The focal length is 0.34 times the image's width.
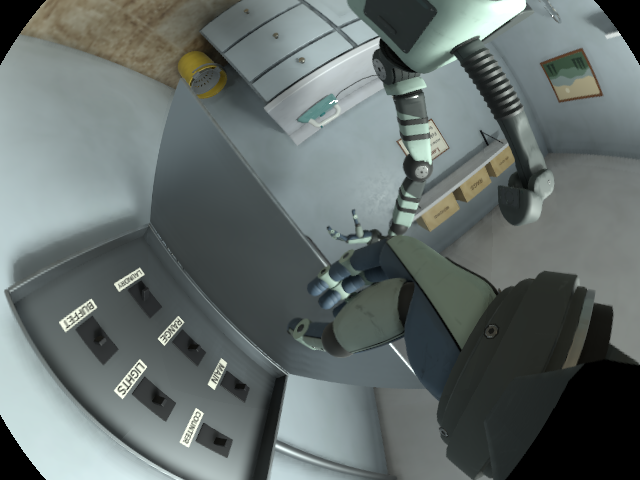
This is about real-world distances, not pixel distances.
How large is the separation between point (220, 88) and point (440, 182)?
187.1 cm

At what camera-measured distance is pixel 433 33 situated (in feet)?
0.620

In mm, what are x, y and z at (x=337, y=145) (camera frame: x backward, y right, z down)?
(-1507, 128, -693)

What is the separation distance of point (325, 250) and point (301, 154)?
76.4 centimetres

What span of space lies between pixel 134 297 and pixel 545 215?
2.150m

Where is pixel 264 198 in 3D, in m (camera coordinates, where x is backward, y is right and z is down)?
(-0.182, -0.048, -0.036)

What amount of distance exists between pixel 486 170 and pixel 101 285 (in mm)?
2025

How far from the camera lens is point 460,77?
1263 mm

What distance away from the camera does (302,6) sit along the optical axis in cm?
70.0

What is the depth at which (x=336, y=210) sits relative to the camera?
1645 millimetres

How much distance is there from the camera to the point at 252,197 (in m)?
0.189

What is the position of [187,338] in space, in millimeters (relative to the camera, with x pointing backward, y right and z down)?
(-355, -266, 198)

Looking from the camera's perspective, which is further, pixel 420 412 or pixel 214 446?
pixel 420 412

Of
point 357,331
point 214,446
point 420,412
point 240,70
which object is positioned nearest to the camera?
point 357,331

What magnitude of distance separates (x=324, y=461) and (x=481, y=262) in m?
1.497

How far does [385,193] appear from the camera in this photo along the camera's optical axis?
5.236 ft

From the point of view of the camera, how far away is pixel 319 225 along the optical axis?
168.2 cm

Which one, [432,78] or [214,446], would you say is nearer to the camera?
[214,446]

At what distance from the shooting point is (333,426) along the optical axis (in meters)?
0.576

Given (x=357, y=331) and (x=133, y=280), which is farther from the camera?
(x=133, y=280)

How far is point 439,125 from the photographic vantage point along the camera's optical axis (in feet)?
4.648

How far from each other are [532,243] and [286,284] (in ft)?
5.334

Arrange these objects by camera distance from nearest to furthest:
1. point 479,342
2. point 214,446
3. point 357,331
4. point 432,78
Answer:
point 479,342 < point 357,331 < point 214,446 < point 432,78
